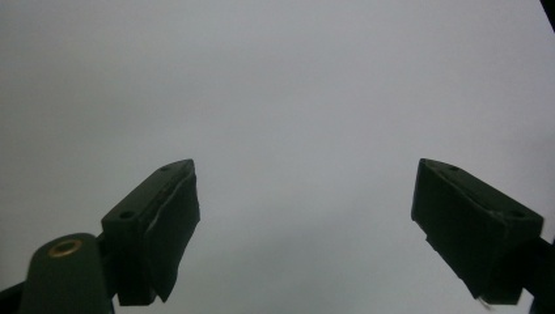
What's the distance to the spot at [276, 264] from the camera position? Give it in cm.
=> The depth is 21.0 cm.
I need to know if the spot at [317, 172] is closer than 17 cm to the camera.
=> No
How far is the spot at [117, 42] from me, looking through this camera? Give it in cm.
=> Somewhere near 20.5 cm.
